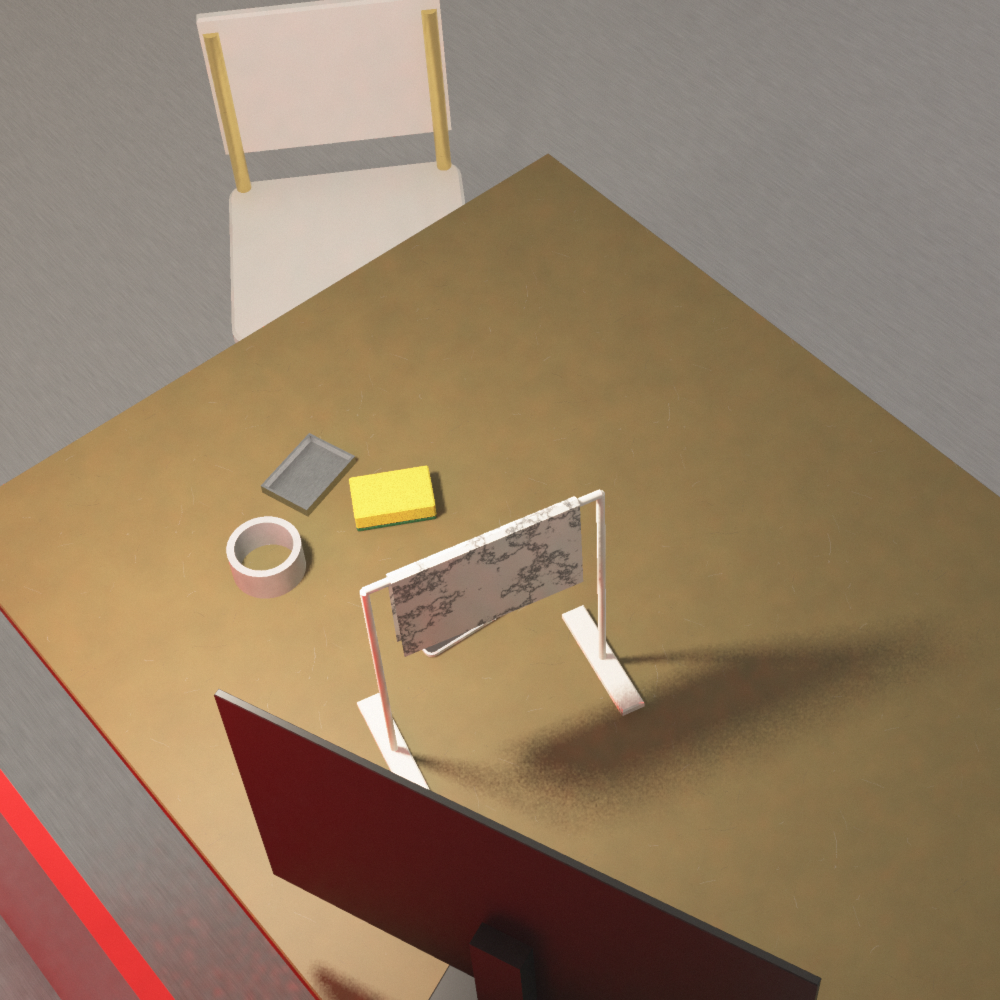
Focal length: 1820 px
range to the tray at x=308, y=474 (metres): 2.44
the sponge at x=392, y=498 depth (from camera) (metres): 2.37
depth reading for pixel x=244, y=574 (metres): 2.29
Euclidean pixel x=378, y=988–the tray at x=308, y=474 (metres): 0.73
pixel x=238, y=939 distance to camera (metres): 3.00
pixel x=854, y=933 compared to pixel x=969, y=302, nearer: pixel x=854, y=933
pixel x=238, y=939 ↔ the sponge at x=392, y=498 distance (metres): 1.01
